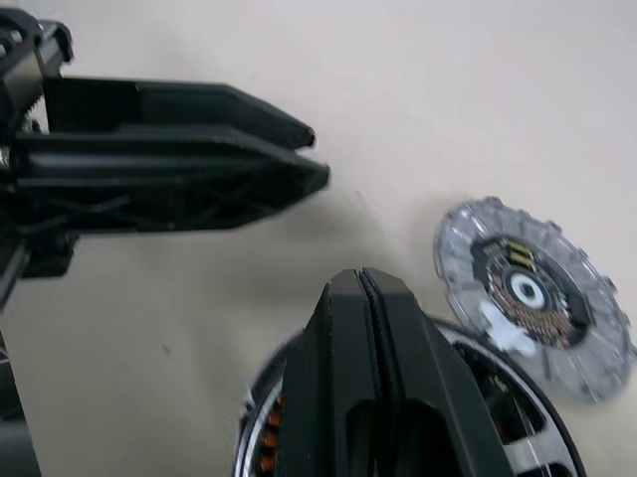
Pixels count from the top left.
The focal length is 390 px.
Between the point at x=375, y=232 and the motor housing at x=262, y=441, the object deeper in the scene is the point at x=375, y=232.
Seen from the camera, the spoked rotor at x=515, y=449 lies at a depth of 11.2cm.
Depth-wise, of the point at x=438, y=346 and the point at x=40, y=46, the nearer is the point at x=438, y=346.
